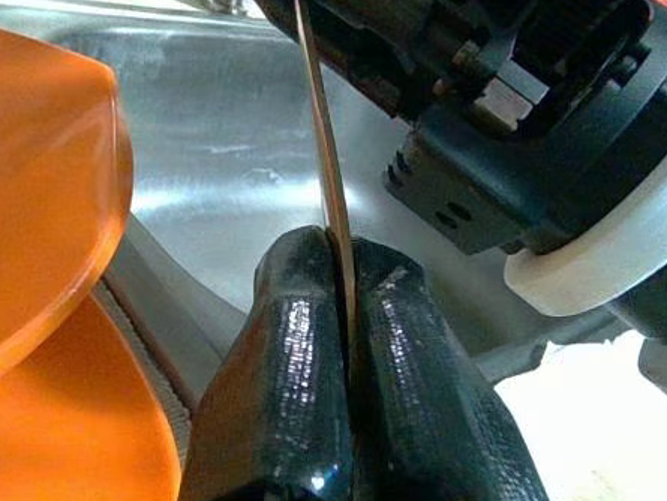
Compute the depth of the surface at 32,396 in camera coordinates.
roughly 162 mm
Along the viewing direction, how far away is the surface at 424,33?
roughly 110 mm
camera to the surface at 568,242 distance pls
roughly 111 mm
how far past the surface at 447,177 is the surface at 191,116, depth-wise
roughly 425 mm
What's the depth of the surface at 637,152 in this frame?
roughly 101 mm
